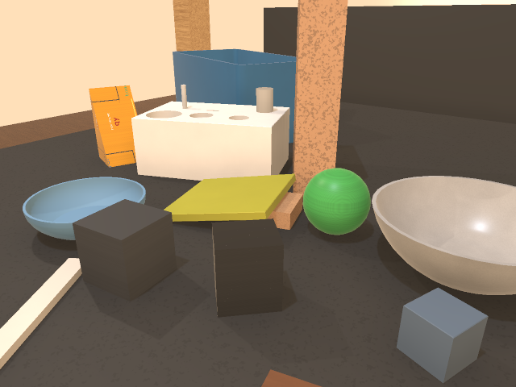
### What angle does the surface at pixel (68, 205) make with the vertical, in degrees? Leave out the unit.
50

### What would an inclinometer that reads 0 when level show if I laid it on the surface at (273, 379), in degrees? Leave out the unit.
0

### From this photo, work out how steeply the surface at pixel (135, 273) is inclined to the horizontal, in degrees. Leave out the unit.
90

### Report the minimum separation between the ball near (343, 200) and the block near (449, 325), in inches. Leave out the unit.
4.0

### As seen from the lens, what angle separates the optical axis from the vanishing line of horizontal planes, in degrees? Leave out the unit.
23

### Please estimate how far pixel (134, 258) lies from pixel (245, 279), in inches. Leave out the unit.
3.0

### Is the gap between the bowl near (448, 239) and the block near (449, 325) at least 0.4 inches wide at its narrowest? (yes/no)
yes

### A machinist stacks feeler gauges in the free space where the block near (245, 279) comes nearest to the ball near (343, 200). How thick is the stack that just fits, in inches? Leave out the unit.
2.5

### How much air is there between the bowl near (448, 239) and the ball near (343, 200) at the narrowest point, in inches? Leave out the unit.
0.3

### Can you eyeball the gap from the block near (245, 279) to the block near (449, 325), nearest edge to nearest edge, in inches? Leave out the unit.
2.8

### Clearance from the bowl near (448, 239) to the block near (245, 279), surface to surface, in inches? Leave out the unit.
2.9

